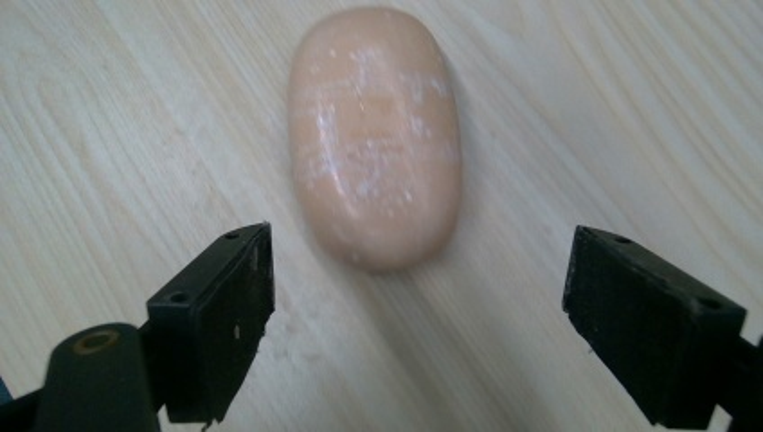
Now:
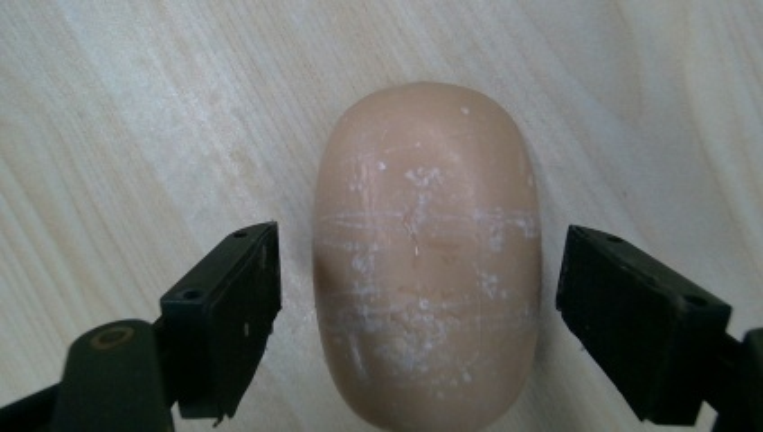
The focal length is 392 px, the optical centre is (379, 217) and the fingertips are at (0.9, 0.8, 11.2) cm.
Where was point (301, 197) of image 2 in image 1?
[279, 109]
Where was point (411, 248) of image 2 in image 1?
[358, 105]
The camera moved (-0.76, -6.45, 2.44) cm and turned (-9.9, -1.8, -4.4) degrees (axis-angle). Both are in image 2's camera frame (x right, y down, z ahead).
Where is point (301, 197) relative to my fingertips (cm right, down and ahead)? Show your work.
Match in image 1: (279, 109)
Lens distortion: small
Without the rotation = (279, 109) rotated by (9.9, 1.8, 4.4) degrees = (298, 25)
Disparity in y = 25 − 197 = -172 px
Pixels from centre = 25 − 217 = -192 px
Depth = (focal length × move down − pixels from centre × move ahead) ÷ disparity = (392 × (-6.45) − (-192) × 2.44) ÷ (-172) = (-2528.4 − (-468.48)) ÷ (-172) = -2059.92 ÷ (-172) = 12.0 cm
Right of the camera = (x − centre x) × depth ÷ focal length = (301 − 379) × 12.0 ÷ 392 = -2.4 cm
Down from the camera = (y − centre y) × depth ÷ focal length = (197 − 217) × 12.0 ÷ 392 = -0.6 cm
From the fingertips = (right, down, depth) − fingertips = (-2.4, -0.6, 12.0) − (0.9, 0.8, 11.2) = (-3.3, -1.4, 0.8) cm
Is that point where the fingertips would close? maybe
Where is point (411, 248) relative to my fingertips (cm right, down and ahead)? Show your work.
Match in image 1: (358, 105)
Lens distortion: small
Without the rotation = (358, 105) rotated by (9.9, 1.8, 4.4) degrees = (381, 26)
Disparity in y = 26 − 248 = -222 px
Pixels from centre = 26 − 217 = -191 px
Depth = (focal length × move down − pixels from centre × move ahead) ÷ disparity = (392 × (-6.45) − (-191) × 2.44) ÷ (-222) = (-2528.4 − (-466.04)) ÷ (-222) = -2062.36 ÷ (-222) = 9.3 cm
Right of the camera = (x − centre x) × depth ÷ focal length = (411 − 379) × 9.3 ÷ 392 = 0.8 cm
Down from the camera = (y − centre y) × depth ÷ focal length = (248 − 217) × 9.3 ÷ 392 = 0.7 cm
From the fingertips = (right, down, depth) − fingertips = (0.8, 0.7, 9.3) − (0.9, 0.8, 11.2) = (-0.1, -0.1, -1.9) cm
Is that point where the fingertips would close? yes
